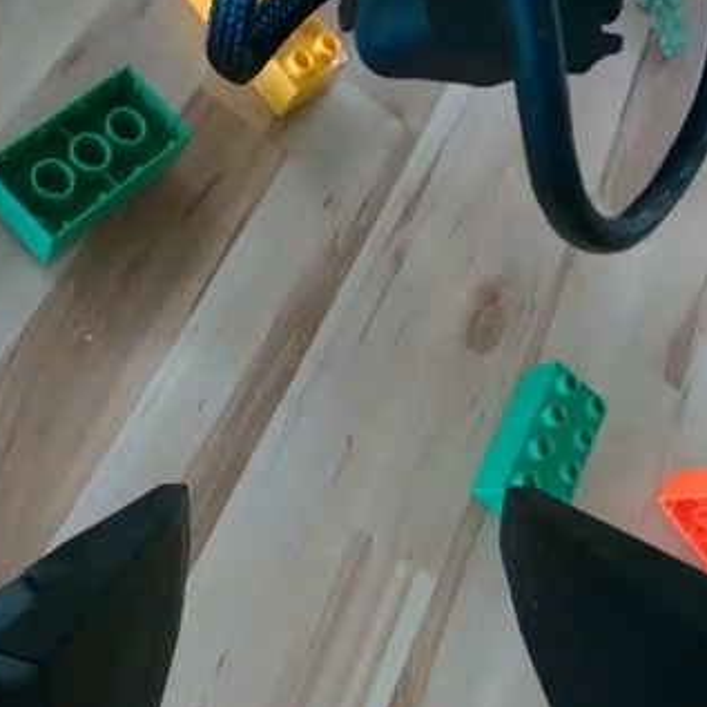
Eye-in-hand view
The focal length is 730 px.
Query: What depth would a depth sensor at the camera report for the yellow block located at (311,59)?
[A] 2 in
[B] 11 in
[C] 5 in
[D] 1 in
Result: B
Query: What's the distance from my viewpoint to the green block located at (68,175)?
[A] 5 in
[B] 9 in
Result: B
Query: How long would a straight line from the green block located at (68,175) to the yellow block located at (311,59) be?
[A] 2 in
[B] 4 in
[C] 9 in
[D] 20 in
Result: B
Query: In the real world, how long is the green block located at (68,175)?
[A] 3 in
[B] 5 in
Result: A
